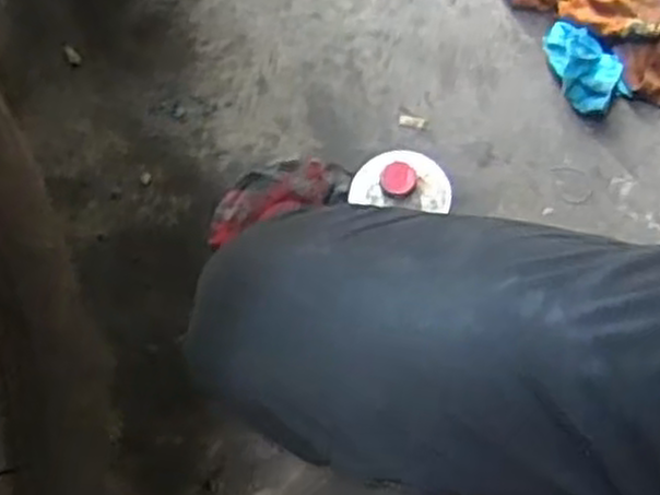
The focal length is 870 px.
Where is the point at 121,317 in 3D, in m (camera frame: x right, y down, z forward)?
(-0.206, 0.067, 0.903)

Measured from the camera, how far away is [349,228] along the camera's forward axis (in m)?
0.503

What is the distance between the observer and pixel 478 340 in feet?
1.514

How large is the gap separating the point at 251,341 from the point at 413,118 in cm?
52.2

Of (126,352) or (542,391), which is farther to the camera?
(126,352)

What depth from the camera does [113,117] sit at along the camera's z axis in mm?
994

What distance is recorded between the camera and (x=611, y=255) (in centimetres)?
49.0

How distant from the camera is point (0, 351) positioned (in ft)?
2.070

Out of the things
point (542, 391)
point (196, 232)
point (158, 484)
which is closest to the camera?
point (542, 391)

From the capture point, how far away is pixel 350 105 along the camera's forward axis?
0.968 meters

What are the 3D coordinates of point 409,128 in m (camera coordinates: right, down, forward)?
(0.087, -0.131, 0.943)

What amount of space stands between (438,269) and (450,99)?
494 mm

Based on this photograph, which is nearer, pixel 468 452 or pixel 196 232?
pixel 468 452

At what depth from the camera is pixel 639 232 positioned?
877mm

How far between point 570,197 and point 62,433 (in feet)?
1.736

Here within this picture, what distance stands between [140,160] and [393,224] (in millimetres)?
529

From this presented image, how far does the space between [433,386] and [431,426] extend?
0.074ft

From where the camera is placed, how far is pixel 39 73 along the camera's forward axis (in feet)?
3.465

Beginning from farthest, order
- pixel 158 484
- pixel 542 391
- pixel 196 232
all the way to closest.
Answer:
pixel 196 232 > pixel 158 484 > pixel 542 391

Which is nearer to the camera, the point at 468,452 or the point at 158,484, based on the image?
the point at 468,452

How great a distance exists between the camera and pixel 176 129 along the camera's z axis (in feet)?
3.206

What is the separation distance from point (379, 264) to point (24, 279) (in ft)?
0.976

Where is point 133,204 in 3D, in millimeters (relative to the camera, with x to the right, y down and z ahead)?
(-207, -48, 951)
